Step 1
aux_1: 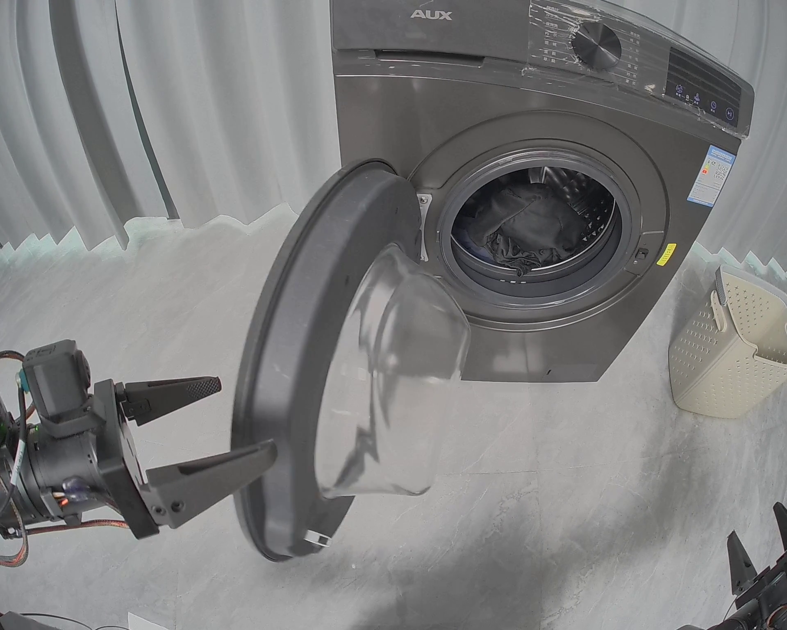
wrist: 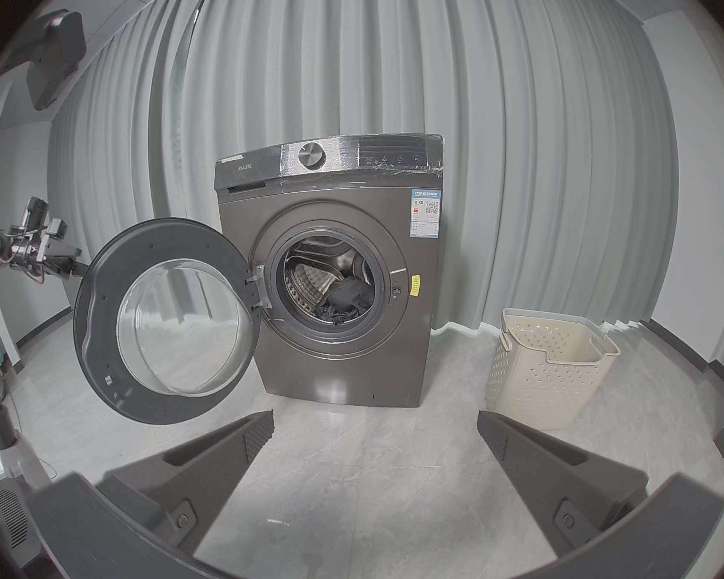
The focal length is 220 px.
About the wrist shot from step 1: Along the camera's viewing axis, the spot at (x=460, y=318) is 1.214 meters out.
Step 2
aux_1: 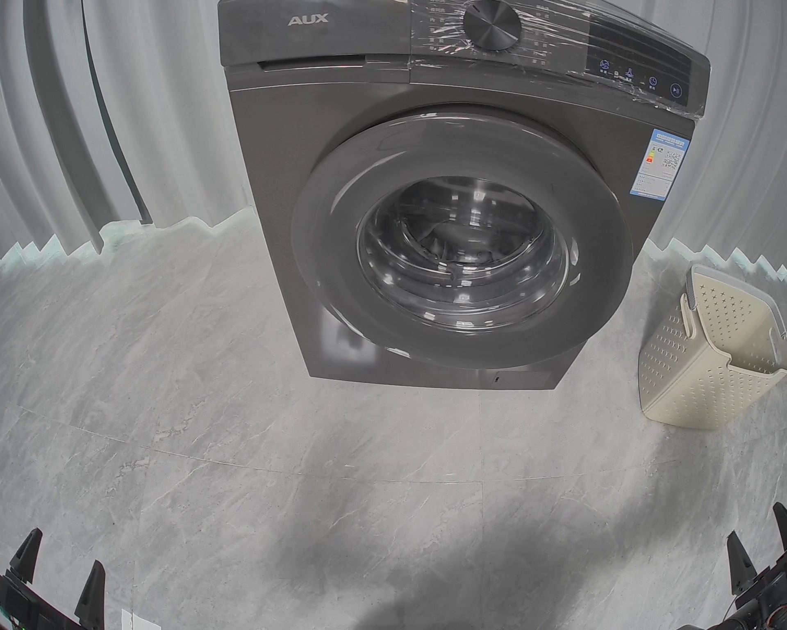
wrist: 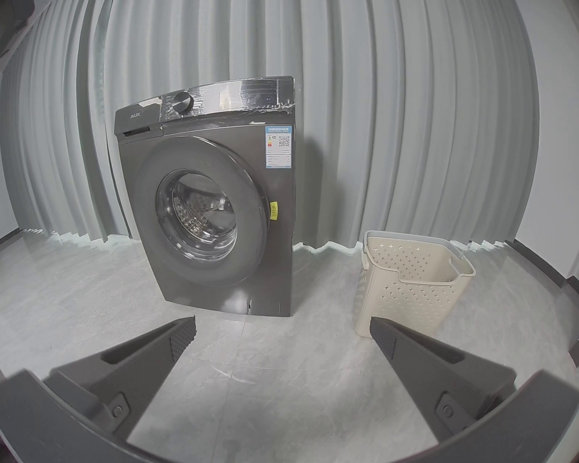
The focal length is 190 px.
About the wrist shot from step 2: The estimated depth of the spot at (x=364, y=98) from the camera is 0.842 meters.
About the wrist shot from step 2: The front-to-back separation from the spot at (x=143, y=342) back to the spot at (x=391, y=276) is 0.451 meters.
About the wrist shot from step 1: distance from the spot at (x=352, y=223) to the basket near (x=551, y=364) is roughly 0.663 meters
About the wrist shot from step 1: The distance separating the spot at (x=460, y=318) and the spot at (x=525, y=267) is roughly 0.477 meters.
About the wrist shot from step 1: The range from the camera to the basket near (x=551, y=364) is 0.464 meters.
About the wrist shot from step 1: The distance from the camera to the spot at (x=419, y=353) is 0.620 meters.
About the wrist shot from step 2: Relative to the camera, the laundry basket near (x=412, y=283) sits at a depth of 0.495 meters.
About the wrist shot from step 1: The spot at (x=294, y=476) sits 0.492 meters from the camera.
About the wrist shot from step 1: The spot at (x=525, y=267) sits 1.041 meters from the camera.
